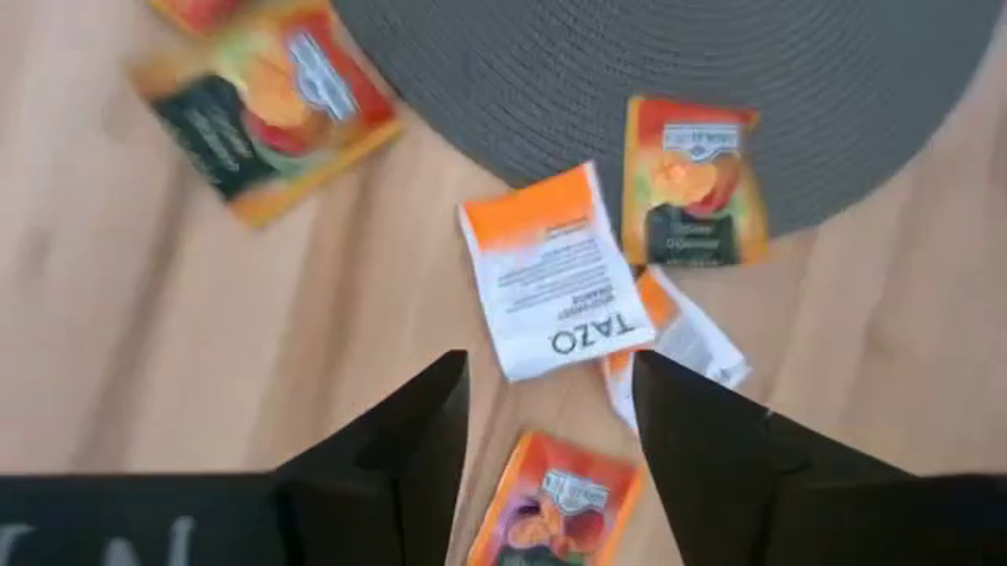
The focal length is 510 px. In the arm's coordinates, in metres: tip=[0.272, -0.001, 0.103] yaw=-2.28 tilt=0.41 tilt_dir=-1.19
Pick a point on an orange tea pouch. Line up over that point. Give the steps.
Orange tea pouch: at (568, 489)
Where the gripper would land: (481, 335)
Gap right in the image ~ 0.040 m
Gap up in the image ~ -0.071 m
Image right, in the arm's axes = (cos(yaw), sin(yaw)) = (cos(-2.28), sin(-2.28)) = (-0.651, -0.759)
Image up, in the arm's axes = (-sin(yaw), cos(yaw)) = (0.759, -0.651)
Move = gap right * image right + gap up * image up = 0.040 * (-0.651, -0.759) + (-0.071) * (0.759, -0.651) = (-0.080, 0.016) m
New position = tip + move = (0.272, -0.001) + (-0.080, 0.016) = (0.192, 0.015) m
Length of the move = sqrt((-0.080)**2 + 0.016**2) = 0.082 m
Already lined up (within 0.02 m)? 0.082 >= 0.02, so no
